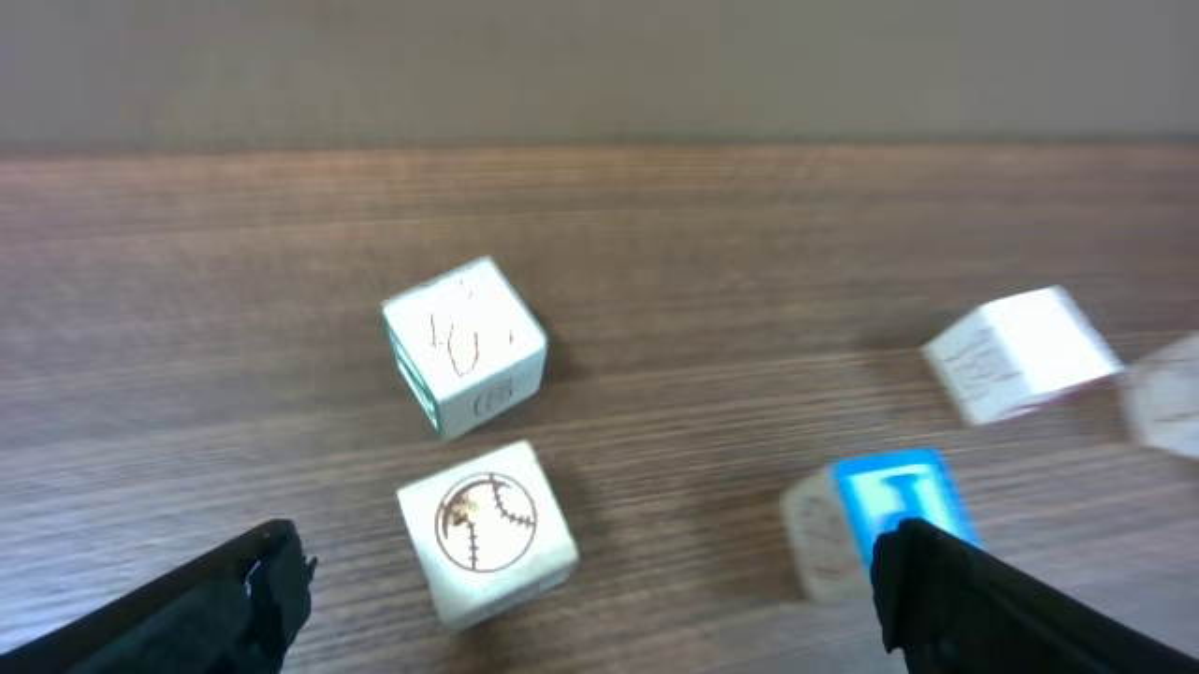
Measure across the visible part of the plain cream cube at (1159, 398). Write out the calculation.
True size ≈ 3.2 cm
Opposite edges: (1159, 351), (1159, 448)
Size in the image = 448 − 351 = 97 px
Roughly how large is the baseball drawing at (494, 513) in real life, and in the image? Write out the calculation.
True size ≈ 2.1 cm
Opposite edges: (450, 558), (522, 487)
Size in the image = √((522 − 450)² + (558 − 487)²) = 101 px
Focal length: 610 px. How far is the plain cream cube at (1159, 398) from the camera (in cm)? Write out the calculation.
Distance = focal length × true size / size in the image = 610 × 3.2 / 97 = 20.1 cm
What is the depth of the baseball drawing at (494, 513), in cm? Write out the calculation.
Distance = focal length × true size / size in the image = 610 × 2.1 / 101 = 12.7 cm
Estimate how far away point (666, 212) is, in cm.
22.4
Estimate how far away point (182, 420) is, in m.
0.158
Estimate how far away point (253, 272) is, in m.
0.183
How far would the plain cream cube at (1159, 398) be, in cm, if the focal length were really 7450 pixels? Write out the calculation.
Distance = focal length × true size / size in the image = 7450 × 3.2 / 97 = 245.8 cm
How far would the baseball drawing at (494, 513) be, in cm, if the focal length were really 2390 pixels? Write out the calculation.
Distance = focal length × true size / size in the image = 2390 × 2.1 / 101 = 49.7 cm
